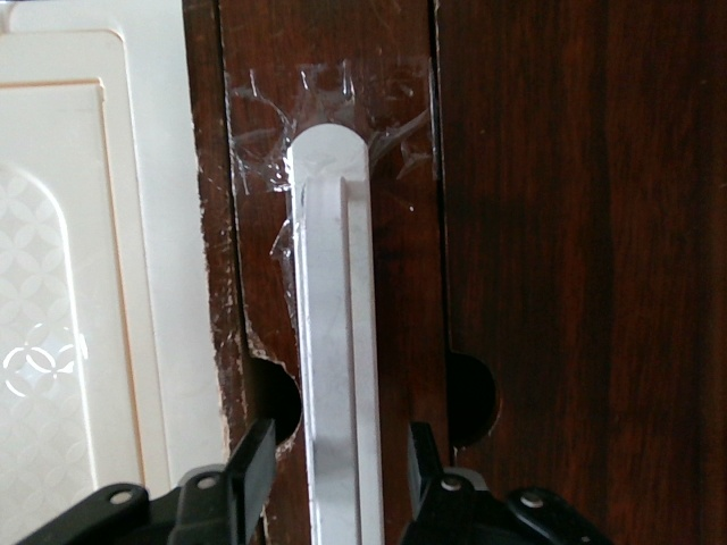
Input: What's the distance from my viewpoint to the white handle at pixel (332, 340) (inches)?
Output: Around 6.1 in
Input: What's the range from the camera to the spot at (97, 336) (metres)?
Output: Around 0.191 m
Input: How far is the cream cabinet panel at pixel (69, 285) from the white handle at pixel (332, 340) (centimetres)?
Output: Around 12.2 cm
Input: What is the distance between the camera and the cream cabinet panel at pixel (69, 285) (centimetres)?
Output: Around 18.9 cm
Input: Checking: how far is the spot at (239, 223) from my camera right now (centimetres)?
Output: Around 17.5 cm
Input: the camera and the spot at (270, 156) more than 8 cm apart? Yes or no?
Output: Yes
